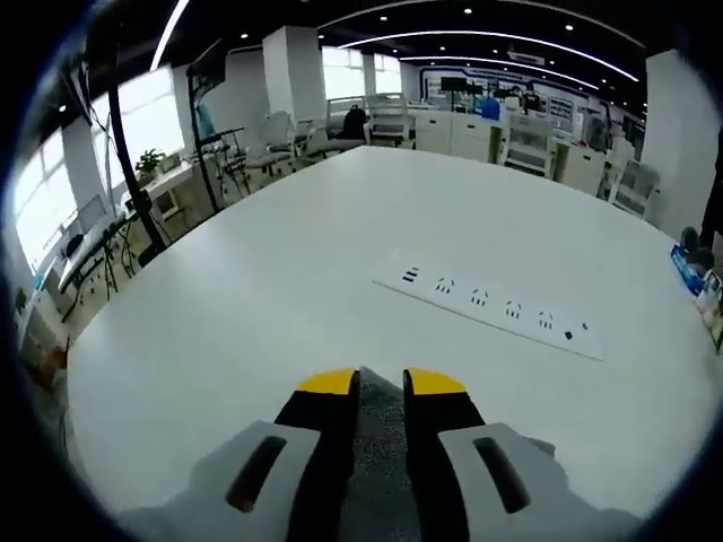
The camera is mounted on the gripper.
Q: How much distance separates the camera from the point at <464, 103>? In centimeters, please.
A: ~444 cm
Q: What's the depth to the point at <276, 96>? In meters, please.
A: ~3.14 m
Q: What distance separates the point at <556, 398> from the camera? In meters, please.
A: ~0.14 m
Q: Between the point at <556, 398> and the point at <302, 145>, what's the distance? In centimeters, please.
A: ~370 cm
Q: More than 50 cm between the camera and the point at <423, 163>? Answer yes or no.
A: yes
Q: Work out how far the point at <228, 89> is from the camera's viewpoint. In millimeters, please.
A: ~2832 mm
